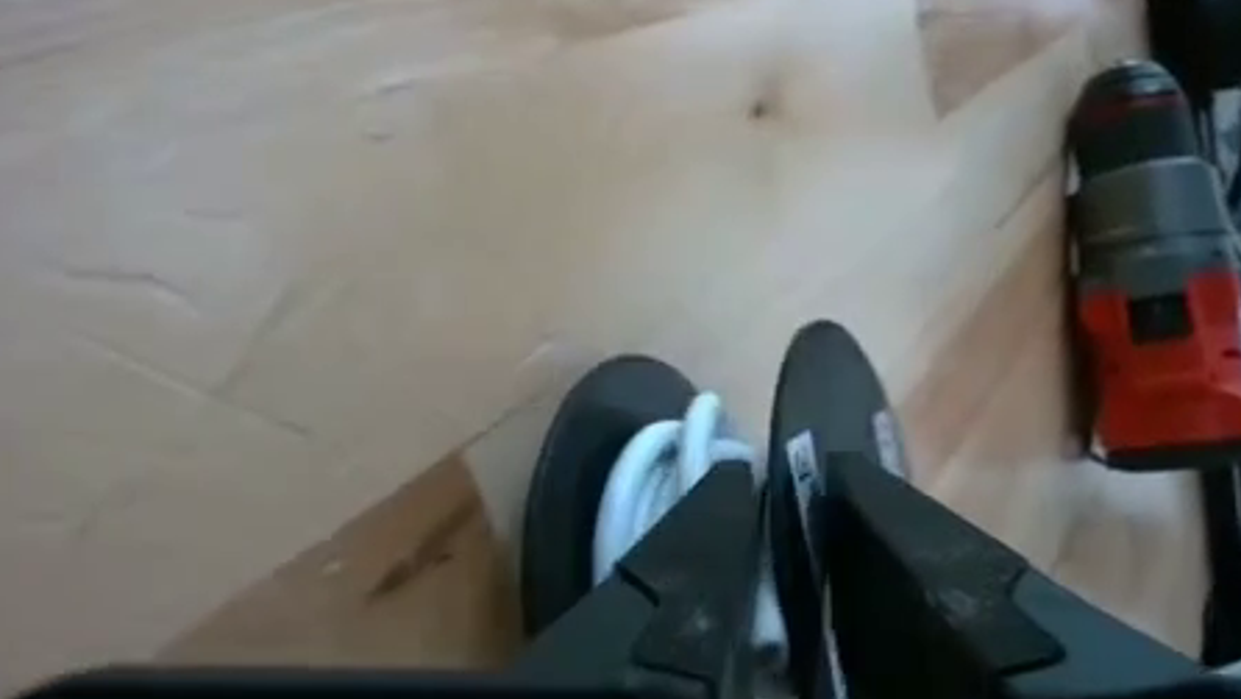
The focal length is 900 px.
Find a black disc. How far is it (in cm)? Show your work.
Pixel: (635, 394)
Edges: (521, 597), (650, 356)
Size in pixels = sqrt((650 - 521)^2 + (597 - 356)^2) = 273 px
True size ≈ 4.3 cm
Depth = focal length * true size / size in pixels = 900 * 4.3 / 273 = 14.2 cm
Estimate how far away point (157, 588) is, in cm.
8.9
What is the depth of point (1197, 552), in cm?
57.3
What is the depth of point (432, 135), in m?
0.117
